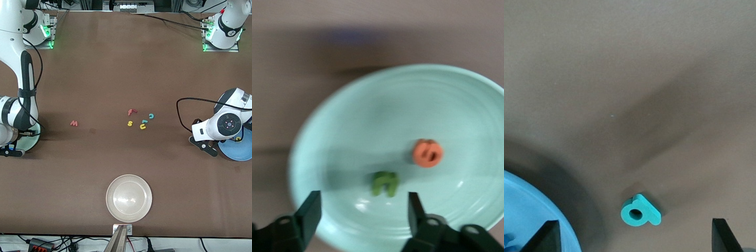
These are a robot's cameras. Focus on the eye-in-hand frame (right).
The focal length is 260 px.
Operator: Of the spot at x=743, y=69 and the spot at x=585, y=204, which is a longer way from the camera?
1: the spot at x=743, y=69 2: the spot at x=585, y=204
Robot: 2: the spot at x=585, y=204
Operator: how far between the blue plate at x=513, y=197 and the spot at x=585, y=204
1: 5.6 centimetres 2: 11.0 centimetres
Robot: 1: 5.6 centimetres
Operator: If I'm looking through this camera, how far away is the spot at x=729, y=16?
1: 34.3 centimetres 2: 15.8 centimetres 3: 7.3 centimetres
Robot: 2: 15.8 centimetres
Operator: What's the distance to the blue plate at x=513, y=197 from the camera position?
1: 72.0 centimetres 2: 21.1 centimetres 3: 39.0 centimetres
Robot: 2: 21.1 centimetres
Operator: What is the distance between the spot at x=743, y=69 and the spot at x=512, y=10, measured point to point?
1: 31.8 centimetres 2: 15.4 centimetres 3: 65.5 centimetres
Robot: 2: 15.4 centimetres
Operator: Tell me how far into the scene the spot at x=682, y=98 sits, measured from the camera.
1: 17.9 centimetres 2: 26.2 centimetres
Robot: 1: 17.9 centimetres
Operator: The spot at x=557, y=93 — depth?
1: 9.4 centimetres 2: 18.3 centimetres
Robot: 2: 18.3 centimetres
Operator: Along the viewing direction, how far away is the spot at x=738, y=39?
1: 28.0 centimetres 2: 9.4 centimetres 3: 16.2 centimetres
Robot: 3: 16.2 centimetres
